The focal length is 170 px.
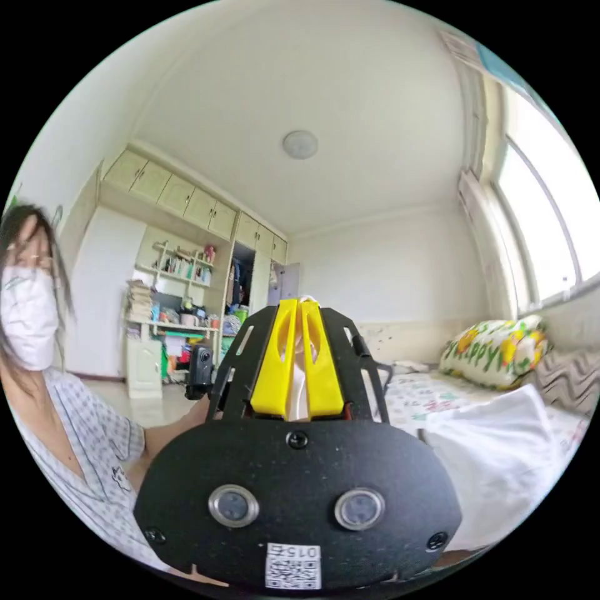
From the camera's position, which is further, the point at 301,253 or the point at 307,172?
the point at 301,253

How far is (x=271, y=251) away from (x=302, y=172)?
80.08 inches

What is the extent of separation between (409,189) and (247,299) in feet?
12.624

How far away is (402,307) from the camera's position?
9.173ft

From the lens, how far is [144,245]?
2.331m

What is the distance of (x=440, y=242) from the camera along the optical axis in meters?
2.494

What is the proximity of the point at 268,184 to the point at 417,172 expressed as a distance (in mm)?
2634

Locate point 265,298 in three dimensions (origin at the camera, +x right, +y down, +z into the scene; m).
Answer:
(-0.732, -0.081, 3.876)

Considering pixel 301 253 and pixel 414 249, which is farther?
pixel 301 253

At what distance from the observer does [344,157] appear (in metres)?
2.105

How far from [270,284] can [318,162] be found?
2.820m

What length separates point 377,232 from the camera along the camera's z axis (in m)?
3.275

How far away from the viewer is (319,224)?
156.66 inches

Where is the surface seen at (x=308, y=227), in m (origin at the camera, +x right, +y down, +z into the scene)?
(0.259, -1.843, 4.135)

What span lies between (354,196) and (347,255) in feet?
4.052

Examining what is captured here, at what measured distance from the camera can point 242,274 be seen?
3.616 meters

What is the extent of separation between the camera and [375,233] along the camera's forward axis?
3.299 metres

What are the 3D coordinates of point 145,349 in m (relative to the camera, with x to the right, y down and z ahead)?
(-2.141, 0.666, 1.846)

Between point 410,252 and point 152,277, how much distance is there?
475.1 centimetres

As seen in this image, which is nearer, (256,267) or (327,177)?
(327,177)

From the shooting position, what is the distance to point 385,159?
6.478 feet
